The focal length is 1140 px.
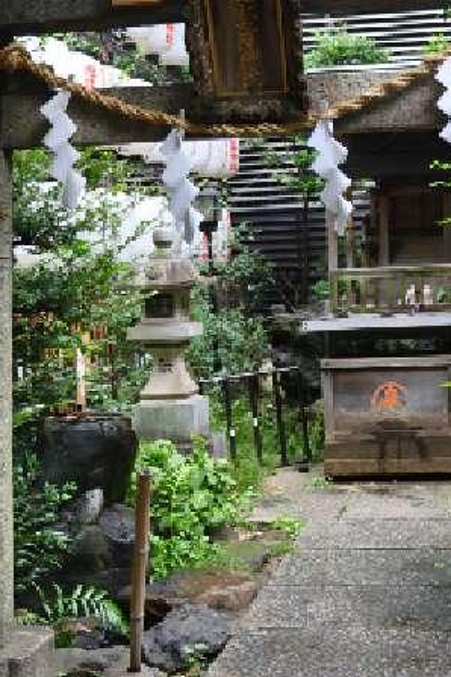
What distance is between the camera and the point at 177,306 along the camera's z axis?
1264cm

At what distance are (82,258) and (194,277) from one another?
3.08 metres

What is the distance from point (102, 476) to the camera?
9711mm

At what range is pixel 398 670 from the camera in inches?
291

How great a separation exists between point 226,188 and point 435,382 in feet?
26.7

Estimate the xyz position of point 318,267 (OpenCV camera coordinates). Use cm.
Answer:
(161, -123, 1963)

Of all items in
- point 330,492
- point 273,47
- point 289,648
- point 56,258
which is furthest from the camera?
point 330,492

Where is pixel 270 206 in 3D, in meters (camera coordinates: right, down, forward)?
(0.80, -2.36, 20.36)

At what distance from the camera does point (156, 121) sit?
581cm

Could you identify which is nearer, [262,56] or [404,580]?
[262,56]

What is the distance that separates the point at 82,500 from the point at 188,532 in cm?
122

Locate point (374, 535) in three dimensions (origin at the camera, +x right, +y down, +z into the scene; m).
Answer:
(1.35, 1.76, 10.49)

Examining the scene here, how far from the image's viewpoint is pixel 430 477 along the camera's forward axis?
42.3 ft

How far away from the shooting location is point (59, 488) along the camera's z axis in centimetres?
905

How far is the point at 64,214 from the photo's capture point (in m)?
9.58

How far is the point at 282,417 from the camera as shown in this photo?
553 inches

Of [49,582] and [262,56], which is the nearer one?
[262,56]

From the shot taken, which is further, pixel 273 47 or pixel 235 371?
pixel 235 371

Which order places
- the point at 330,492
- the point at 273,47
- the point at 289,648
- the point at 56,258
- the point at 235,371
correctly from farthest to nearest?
1. the point at 235,371
2. the point at 330,492
3. the point at 56,258
4. the point at 289,648
5. the point at 273,47

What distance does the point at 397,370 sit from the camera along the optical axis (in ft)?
42.1

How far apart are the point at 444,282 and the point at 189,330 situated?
14.9 ft

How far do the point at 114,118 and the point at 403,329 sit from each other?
832 centimetres

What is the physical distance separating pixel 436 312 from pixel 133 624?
7115 millimetres
